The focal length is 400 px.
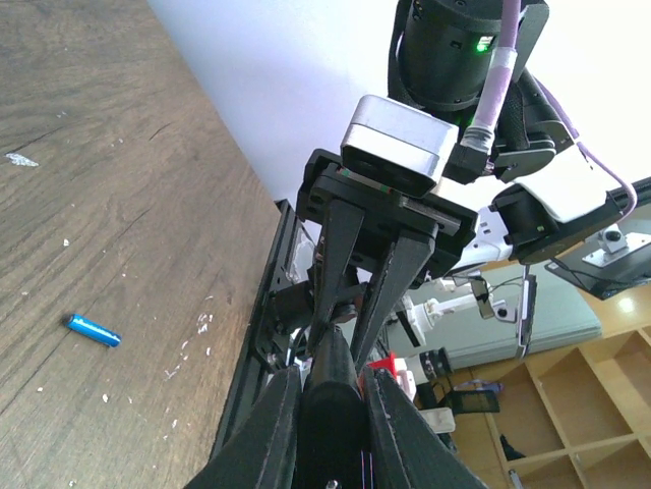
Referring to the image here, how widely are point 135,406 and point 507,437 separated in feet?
12.36

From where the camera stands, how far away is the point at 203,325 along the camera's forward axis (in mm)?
444

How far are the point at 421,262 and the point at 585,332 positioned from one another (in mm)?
3896

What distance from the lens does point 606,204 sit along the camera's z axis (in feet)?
1.42

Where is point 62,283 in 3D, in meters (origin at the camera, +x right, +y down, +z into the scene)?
(-0.207, 0.028, 0.305)

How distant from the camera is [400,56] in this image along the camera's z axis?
0.769ft

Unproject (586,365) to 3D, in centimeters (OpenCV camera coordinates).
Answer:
(224.1, 102.1, 344.2)

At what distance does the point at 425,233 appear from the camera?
0.691 ft

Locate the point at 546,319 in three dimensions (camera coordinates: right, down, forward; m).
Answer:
(1.932, 0.634, 3.521)

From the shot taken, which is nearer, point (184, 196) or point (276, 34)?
point (184, 196)

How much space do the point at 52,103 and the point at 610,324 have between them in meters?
4.18

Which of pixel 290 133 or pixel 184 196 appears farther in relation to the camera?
pixel 290 133

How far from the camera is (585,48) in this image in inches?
25.51

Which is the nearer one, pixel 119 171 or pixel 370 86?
pixel 119 171

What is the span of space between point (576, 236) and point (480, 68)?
33.1cm

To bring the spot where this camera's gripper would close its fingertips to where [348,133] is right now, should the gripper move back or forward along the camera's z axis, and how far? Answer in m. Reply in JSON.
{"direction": "forward", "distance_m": 0.063}

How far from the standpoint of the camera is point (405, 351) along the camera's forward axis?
1.55m

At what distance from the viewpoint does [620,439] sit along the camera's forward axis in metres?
2.95

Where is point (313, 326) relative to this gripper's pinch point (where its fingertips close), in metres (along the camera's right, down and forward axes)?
(-0.009, 0.005, 0.105)

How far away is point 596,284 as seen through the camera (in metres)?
0.69

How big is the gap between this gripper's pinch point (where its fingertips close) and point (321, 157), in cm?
15.3

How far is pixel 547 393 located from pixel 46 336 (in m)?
3.97

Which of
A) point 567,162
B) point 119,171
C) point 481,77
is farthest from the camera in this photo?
point 119,171

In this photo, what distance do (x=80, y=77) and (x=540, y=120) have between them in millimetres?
436

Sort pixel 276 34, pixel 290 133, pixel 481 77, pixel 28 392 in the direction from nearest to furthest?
pixel 481 77 < pixel 28 392 < pixel 276 34 < pixel 290 133

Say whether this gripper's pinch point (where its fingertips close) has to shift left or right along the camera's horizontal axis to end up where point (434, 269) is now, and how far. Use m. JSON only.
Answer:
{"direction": "right", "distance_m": 0.065}

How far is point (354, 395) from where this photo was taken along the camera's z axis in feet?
0.25
